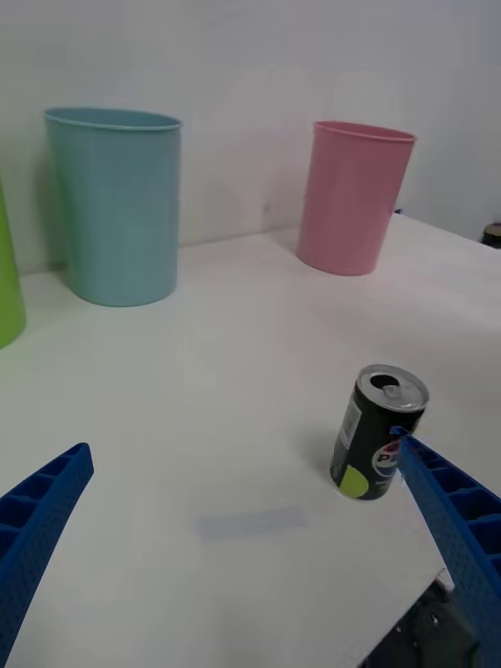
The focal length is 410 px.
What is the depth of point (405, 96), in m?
0.908
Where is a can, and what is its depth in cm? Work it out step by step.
Location: (365, 455)
Edge pixels: (356, 497), (399, 368)
Size in the image = √((399 - 356)² + (497 - 368)²) = 136 px
Physical size ≈ 11.1 cm
Depth = focal length × physical size / size in the image = 410 × 11.1 / 136 = 33.5 cm
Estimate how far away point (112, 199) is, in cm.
47.3
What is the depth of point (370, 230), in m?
0.676
